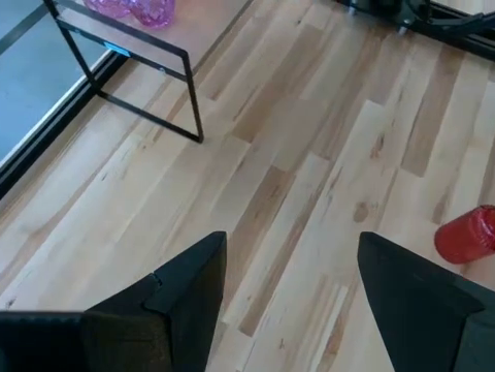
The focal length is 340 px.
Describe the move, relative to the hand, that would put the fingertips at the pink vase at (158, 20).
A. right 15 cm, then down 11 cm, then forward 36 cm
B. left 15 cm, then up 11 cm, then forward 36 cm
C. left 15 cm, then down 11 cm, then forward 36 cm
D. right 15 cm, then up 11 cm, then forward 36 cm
B. left 15 cm, then up 11 cm, then forward 36 cm
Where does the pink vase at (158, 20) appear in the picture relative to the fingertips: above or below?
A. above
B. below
A. above
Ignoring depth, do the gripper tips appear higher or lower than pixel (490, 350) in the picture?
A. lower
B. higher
B. higher
